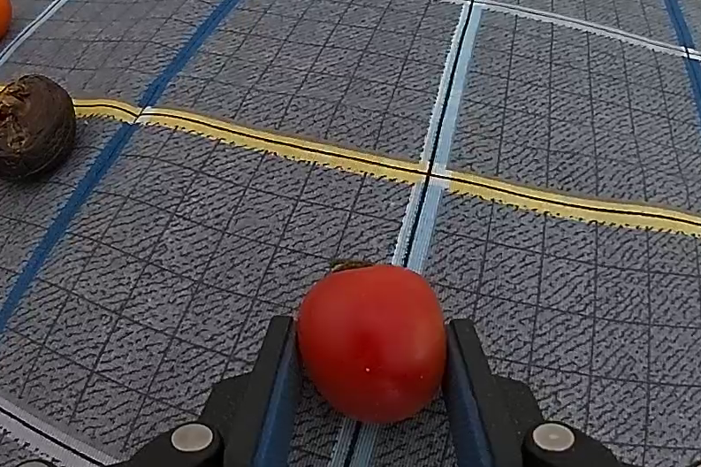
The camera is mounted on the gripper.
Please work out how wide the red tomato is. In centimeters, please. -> 3.0 cm
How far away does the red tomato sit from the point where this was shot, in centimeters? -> 10.0 cm
